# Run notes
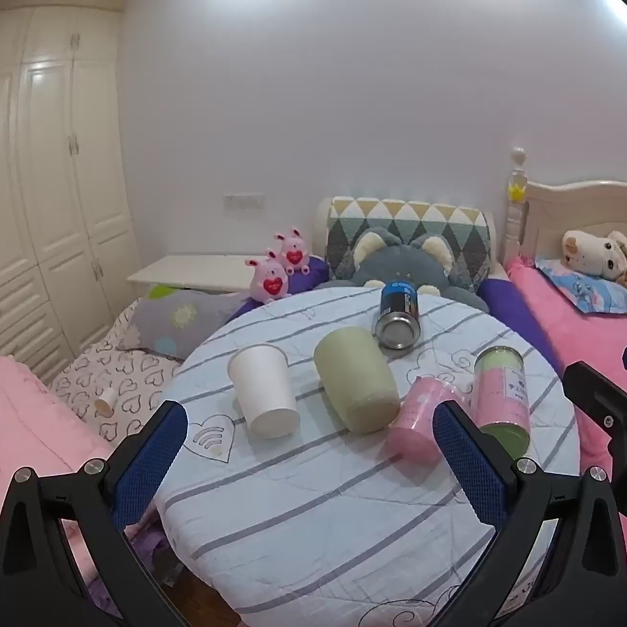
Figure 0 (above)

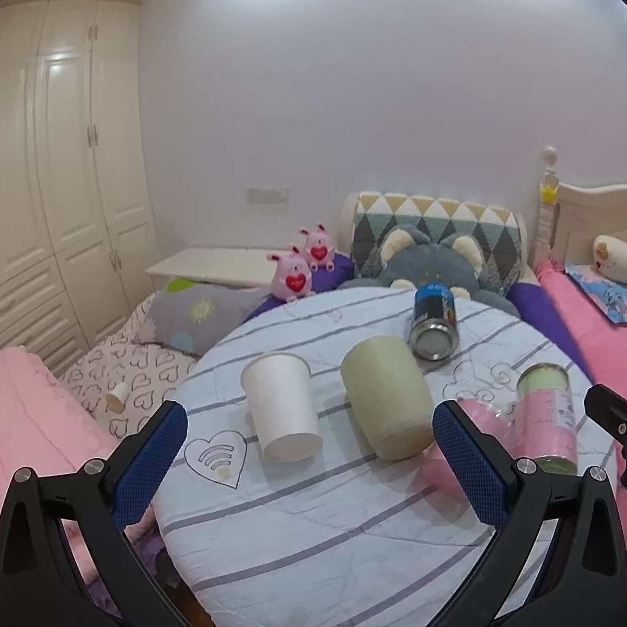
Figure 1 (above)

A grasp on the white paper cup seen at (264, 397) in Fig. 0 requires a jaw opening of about 6.0 cm.
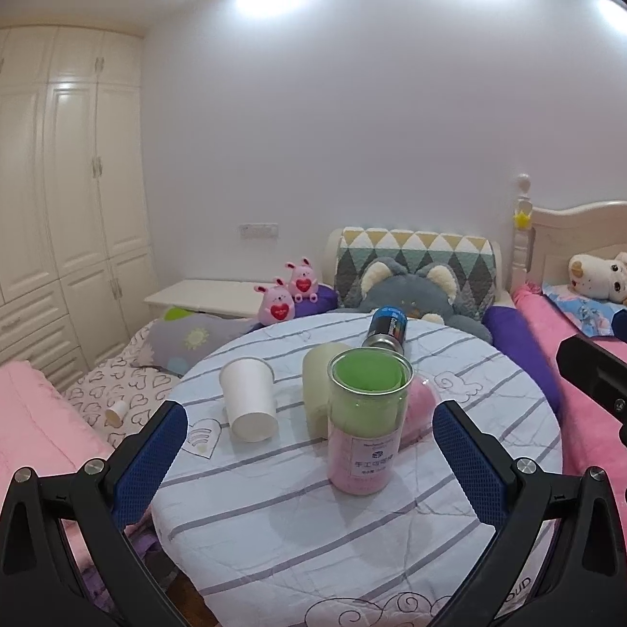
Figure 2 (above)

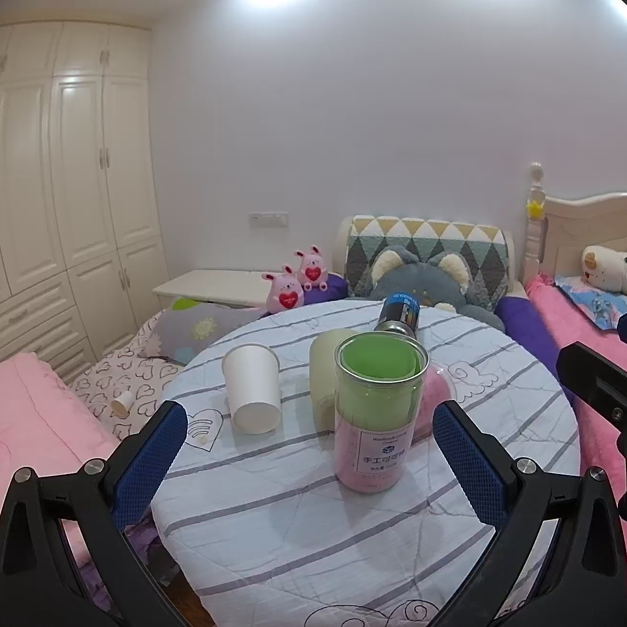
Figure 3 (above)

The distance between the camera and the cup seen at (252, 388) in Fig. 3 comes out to 30.4 cm.
